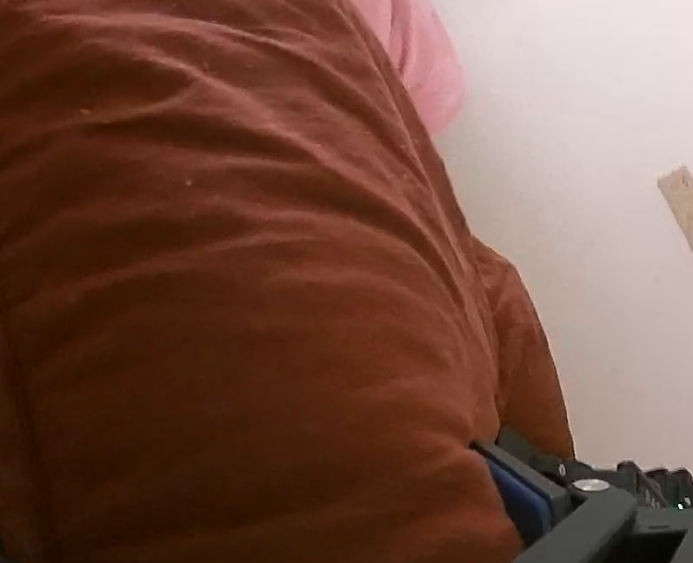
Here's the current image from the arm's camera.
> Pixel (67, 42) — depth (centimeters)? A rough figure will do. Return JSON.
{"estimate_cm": 11}
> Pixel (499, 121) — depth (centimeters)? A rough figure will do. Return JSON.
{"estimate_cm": 164}
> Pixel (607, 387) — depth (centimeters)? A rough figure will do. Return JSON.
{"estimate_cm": 143}
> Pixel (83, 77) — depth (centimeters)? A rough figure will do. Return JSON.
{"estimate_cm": 11}
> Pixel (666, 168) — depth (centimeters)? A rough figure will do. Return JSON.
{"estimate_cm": 145}
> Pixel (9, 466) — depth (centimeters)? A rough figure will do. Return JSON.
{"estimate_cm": 9}
